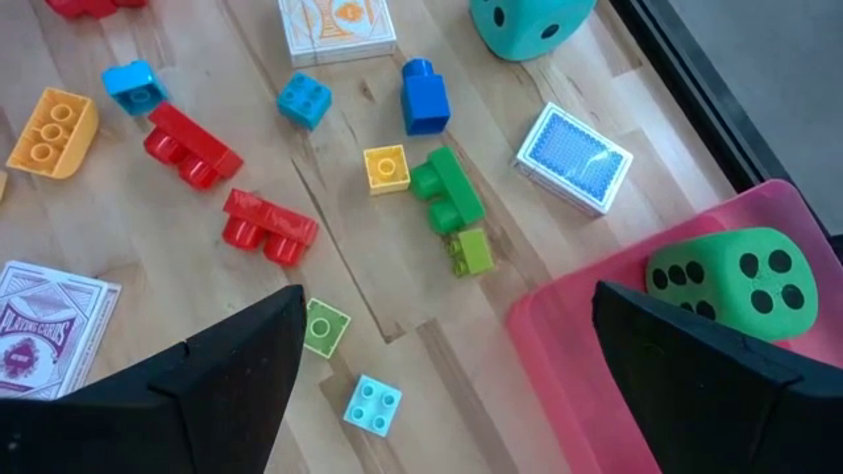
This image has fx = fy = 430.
Input: If the hand sits mid-frame, which side of it, left or right, has more room to spare because of the small yellow plastic block at column 50, row 149?
(A) right
(B) left
Output: A
Input: To separate the small yellow plastic block at column 50, row 149 from the small four-stud plastic block at column 376, row 399 by inserting the gripper between them, on which side of the small four-stud plastic block at column 376, row 399 does it enter in the image, left or right?
(A) left
(B) right
Output: A
Input: To drag a selection box from the center of the small yellow plastic block at column 50, row 149 to the center of the small four-stud plastic block at column 376, row 399 in top-origin pixel coordinates, would the y displacement be positive or negative?
(A) positive
(B) negative
Output: A
